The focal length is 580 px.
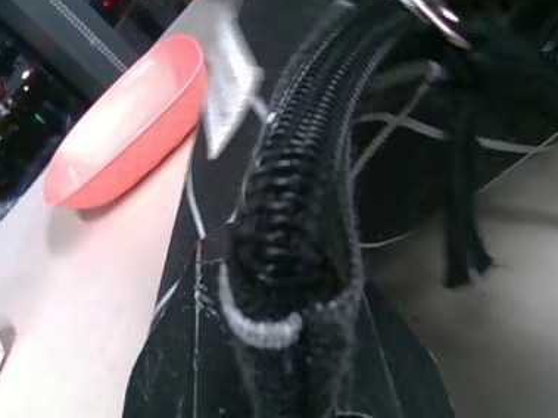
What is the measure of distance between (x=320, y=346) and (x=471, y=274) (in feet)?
0.365

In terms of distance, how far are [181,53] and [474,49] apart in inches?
15.57

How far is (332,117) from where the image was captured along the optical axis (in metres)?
0.065

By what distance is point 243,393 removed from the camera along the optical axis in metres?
0.060

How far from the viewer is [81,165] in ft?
1.472

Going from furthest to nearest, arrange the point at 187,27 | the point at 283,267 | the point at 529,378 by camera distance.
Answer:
the point at 187,27 > the point at 529,378 > the point at 283,267

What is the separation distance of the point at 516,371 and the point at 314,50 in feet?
0.330

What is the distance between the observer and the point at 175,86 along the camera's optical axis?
0.453m

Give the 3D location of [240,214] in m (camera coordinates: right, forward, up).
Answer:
(-0.005, 0.066, -0.001)

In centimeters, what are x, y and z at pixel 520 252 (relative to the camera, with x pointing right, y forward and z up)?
(6.1, 15.7, -1.1)

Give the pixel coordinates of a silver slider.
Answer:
(427, 5)

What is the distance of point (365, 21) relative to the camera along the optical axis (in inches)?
2.99

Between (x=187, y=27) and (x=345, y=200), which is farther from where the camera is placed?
(x=187, y=27)

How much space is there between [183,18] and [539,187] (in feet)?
1.780

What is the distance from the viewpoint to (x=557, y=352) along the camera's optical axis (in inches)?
5.32

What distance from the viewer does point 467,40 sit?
85mm

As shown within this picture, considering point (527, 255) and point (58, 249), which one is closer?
point (527, 255)

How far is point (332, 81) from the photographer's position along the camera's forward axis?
0.067 metres
